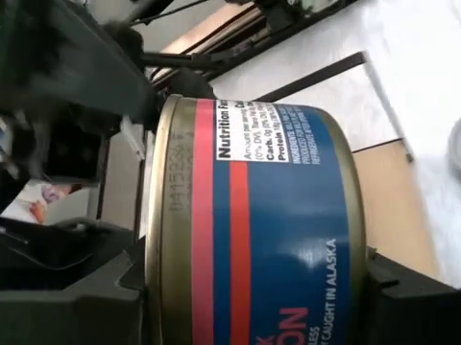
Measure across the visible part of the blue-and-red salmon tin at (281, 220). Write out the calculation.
Physical size ≈ 4.3 cm
Opposite edges: (149, 220), (363, 220)
Apparent size = 363 − 149 = 214 px
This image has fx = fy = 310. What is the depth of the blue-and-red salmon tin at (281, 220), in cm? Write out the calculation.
Depth = focal length × physical size ÷ apparent size = 310 × 4.3 ÷ 214 = 6.2 cm
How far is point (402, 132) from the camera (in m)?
0.35
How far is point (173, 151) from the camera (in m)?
0.07
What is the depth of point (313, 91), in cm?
44.9
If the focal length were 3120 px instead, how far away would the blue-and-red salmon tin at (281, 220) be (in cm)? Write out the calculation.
Depth = focal length × physical size ÷ apparent size = 3120 × 4.3 ÷ 214 = 62.7 cm
